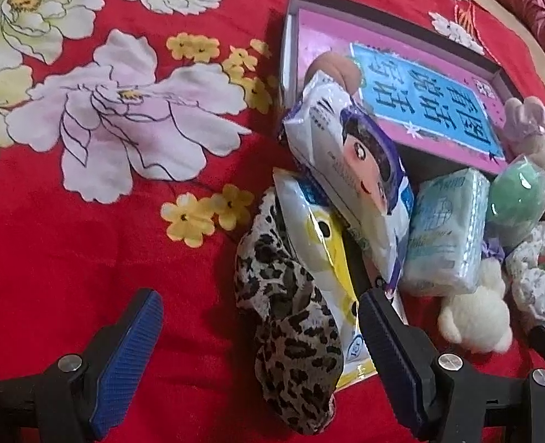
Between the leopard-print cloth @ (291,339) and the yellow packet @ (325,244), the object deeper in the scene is the yellow packet.
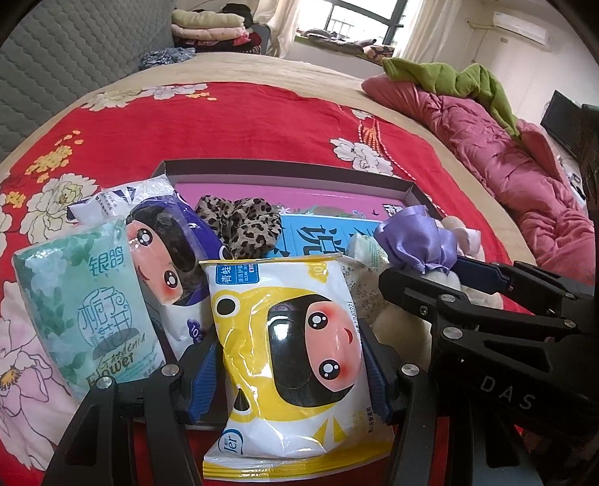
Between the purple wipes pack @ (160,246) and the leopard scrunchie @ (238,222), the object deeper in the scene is the leopard scrunchie.
